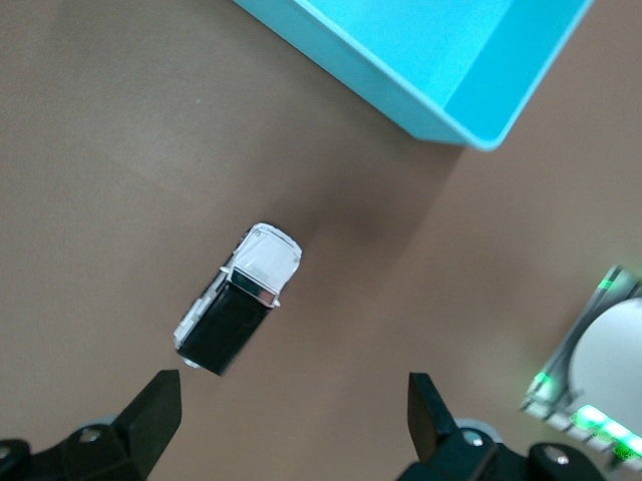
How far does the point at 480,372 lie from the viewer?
0.42m

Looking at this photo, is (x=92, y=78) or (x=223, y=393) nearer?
(x=92, y=78)

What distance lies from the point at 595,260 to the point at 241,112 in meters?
0.40

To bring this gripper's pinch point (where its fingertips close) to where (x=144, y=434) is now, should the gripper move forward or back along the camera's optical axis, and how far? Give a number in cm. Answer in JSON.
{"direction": "back", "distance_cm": 4.4}

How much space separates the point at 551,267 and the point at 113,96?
44.5cm

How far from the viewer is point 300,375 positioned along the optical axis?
37.9cm

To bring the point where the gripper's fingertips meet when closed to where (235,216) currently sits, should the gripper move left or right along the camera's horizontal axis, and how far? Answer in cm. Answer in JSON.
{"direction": "left", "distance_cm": 6.5}

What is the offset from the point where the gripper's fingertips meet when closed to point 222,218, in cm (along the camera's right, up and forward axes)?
(-7.6, 8.0, 17.0)

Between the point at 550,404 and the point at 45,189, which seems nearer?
the point at 45,189

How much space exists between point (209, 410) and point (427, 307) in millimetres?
235

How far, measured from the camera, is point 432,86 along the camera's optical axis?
0.35m

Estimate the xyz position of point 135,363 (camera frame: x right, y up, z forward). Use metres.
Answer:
(-0.167, -0.108, 0.343)

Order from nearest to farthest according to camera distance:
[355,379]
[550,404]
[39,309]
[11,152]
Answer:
[11,152] → [39,309] → [355,379] → [550,404]

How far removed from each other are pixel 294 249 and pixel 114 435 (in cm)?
22.6

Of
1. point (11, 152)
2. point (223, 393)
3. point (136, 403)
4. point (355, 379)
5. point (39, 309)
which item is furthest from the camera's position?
point (355, 379)

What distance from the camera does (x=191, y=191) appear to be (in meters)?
0.32

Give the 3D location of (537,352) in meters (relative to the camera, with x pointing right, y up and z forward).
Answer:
(0.241, -0.124, 0.435)

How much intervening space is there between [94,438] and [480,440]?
0.343ft

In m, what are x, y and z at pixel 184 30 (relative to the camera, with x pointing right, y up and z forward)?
(-0.108, 0.164, 0.297)

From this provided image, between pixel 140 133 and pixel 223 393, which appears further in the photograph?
pixel 223 393

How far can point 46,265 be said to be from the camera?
0.31m

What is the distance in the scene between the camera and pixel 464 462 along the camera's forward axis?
0.314 feet

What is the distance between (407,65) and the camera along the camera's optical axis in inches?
13.29

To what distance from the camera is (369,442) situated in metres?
0.41

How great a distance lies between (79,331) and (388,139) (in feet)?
1.03

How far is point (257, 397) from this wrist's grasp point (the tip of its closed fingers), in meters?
0.23

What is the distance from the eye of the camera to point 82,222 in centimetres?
31.0
